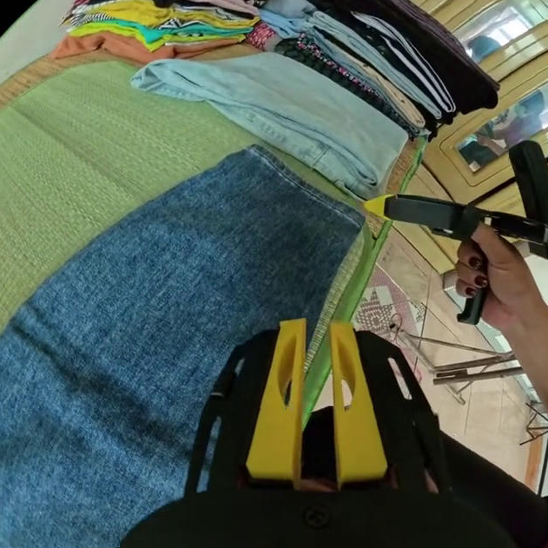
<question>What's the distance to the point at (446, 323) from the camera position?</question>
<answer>It's 2285 mm away.</answer>
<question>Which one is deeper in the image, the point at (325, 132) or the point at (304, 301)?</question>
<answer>That's the point at (325, 132).</answer>
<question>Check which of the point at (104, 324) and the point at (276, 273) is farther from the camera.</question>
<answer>The point at (276, 273), by depth.</answer>
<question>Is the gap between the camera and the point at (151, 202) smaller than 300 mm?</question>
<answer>no</answer>
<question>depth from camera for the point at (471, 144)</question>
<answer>About 1437 mm from the camera.</answer>
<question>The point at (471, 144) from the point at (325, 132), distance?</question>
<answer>approx 1794 mm</answer>
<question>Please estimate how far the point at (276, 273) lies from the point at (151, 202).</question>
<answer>I get 263 mm.</answer>
